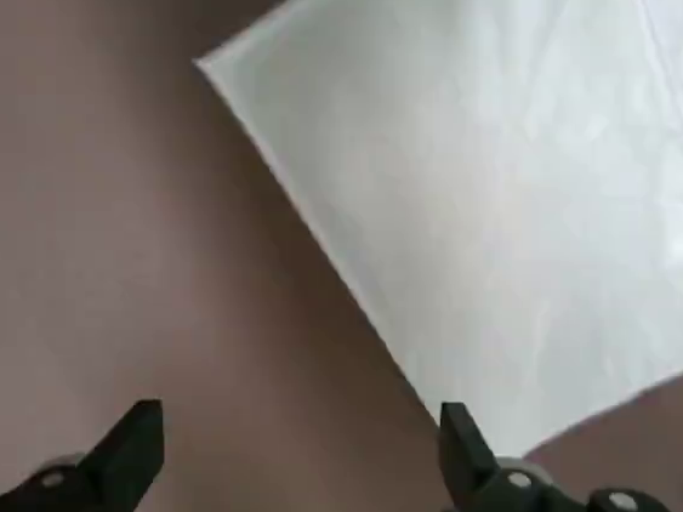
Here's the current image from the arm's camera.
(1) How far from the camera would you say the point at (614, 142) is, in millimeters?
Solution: Estimated at 405 mm.
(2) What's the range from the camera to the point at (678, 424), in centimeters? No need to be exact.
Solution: About 51 cm.
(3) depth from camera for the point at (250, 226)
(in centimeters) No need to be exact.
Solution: Maybe 38 cm.
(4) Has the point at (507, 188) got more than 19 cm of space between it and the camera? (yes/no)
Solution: yes
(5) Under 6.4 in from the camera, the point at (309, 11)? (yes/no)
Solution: no
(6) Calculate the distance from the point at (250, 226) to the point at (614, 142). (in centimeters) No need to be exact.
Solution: 32 cm
